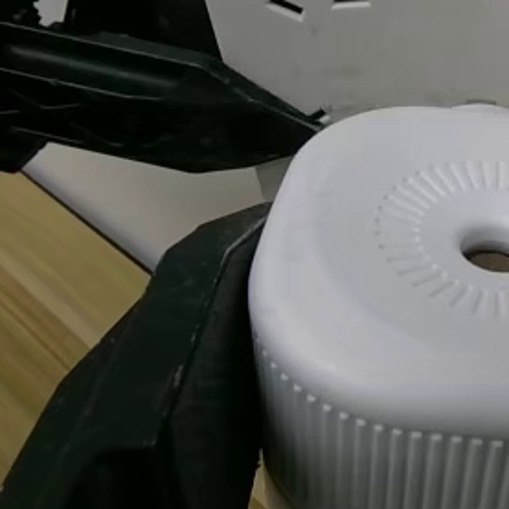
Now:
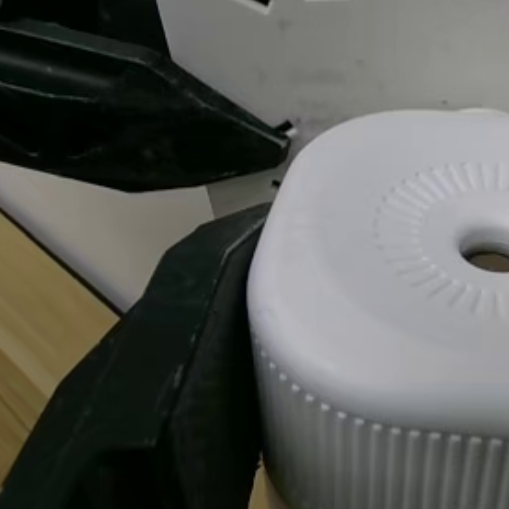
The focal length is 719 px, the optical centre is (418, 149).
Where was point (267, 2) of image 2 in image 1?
[300, 11]
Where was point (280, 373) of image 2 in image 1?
on the gripper
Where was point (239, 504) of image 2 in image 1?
on the gripper
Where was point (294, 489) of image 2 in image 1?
on the gripper
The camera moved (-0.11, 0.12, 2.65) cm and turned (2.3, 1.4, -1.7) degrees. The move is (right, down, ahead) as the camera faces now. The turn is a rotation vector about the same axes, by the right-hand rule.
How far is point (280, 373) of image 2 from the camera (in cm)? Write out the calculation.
Match in image 1: it moves with the camera, so can't triangulate
Estimated depth ≈ 6.9 cm
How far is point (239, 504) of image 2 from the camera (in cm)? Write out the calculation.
Match in image 1: it moves with the camera, so can't triangulate
Estimated depth ≈ 7.5 cm
